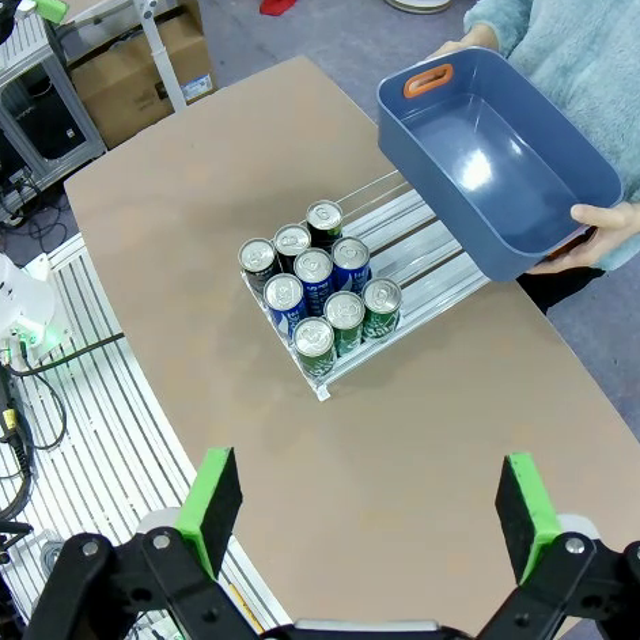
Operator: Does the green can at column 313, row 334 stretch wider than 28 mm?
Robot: yep
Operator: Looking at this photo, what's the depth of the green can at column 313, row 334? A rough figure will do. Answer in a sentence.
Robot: Along the camera's viewing axis, the green can at column 313, row 334 is 607 mm out.
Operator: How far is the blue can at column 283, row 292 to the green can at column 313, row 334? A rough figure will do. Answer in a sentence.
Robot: A straight line from the blue can at column 283, row 292 to the green can at column 313, row 334 would be 70 mm long.
